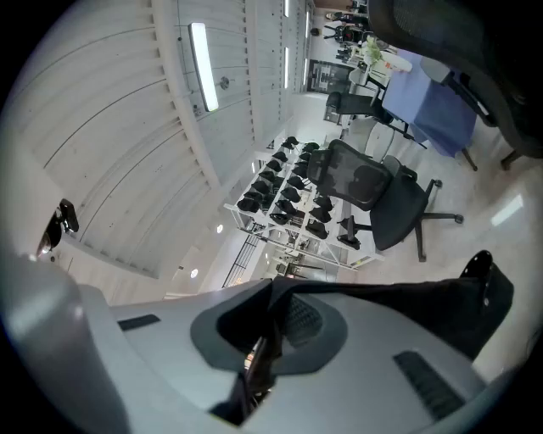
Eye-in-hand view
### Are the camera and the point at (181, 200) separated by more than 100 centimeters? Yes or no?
Yes

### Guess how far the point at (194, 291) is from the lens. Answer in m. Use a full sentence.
Looking through the camera, the point at (194, 291) is about 5.921 meters away.

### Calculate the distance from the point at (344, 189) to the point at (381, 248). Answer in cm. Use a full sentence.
Going straight from the point at (344, 189) to the point at (381, 248) covers 63.8 centimeters.

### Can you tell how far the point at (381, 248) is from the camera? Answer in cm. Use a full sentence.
The camera sees the point at (381, 248) at a depth of 79.5 centimeters.

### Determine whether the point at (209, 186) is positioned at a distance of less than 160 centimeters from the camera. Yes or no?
No

